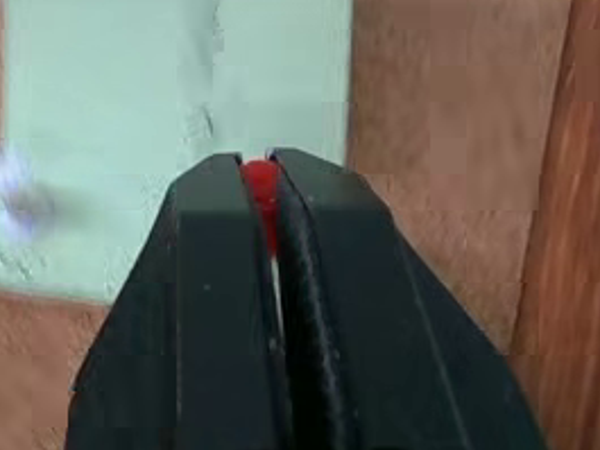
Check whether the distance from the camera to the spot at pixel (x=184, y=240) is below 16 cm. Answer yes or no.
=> yes
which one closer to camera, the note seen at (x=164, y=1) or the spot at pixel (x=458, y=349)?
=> Out of the note seen at (x=164, y=1) and the spot at pixel (x=458, y=349), closest to the camera is the spot at pixel (x=458, y=349).
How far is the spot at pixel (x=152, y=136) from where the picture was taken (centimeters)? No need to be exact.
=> Seen from the camera, the spot at pixel (x=152, y=136) lies at a depth of 13 cm.
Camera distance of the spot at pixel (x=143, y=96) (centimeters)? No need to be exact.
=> From where the picture was taken, the spot at pixel (x=143, y=96) is about 13 cm away.
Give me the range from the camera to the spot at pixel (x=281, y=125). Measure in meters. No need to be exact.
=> In camera coordinates, the spot at pixel (x=281, y=125) has a depth of 0.13 m.
